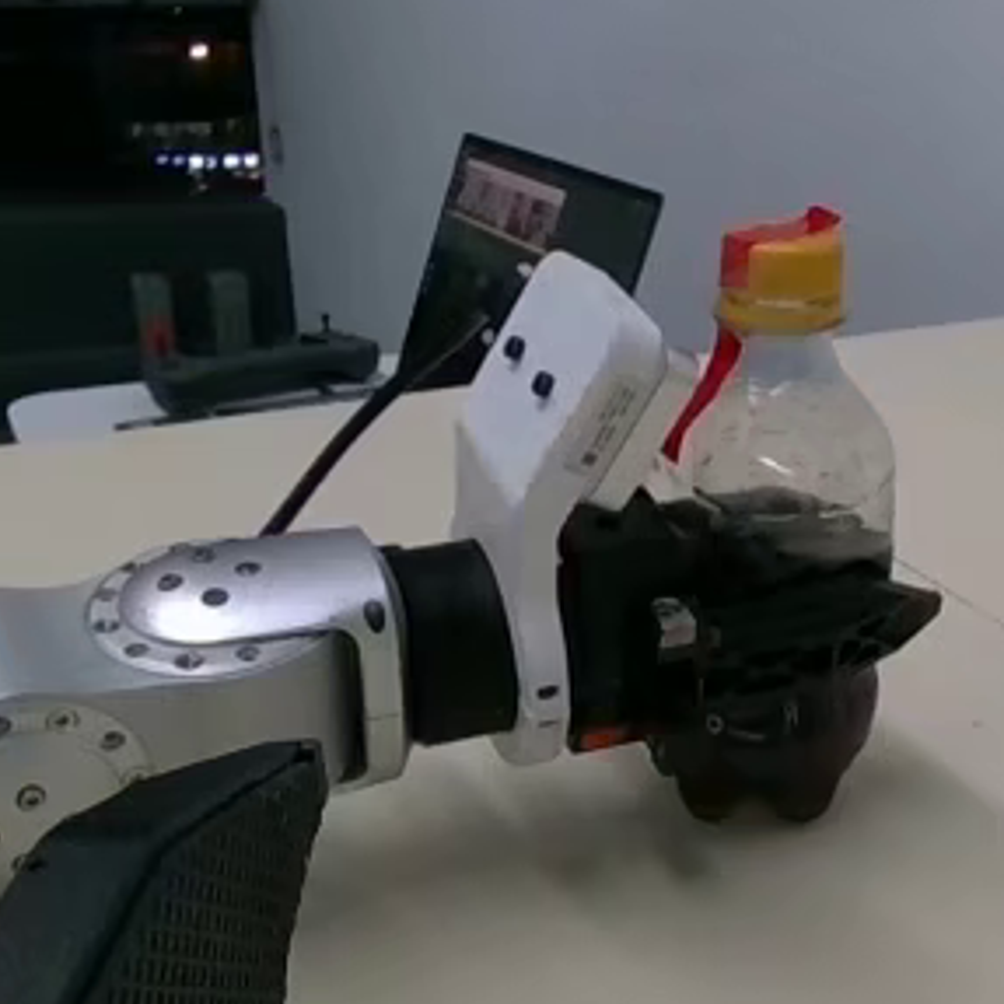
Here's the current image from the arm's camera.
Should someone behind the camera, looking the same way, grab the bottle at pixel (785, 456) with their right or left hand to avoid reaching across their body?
right

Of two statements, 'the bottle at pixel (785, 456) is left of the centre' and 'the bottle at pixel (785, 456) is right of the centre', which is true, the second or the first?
the second

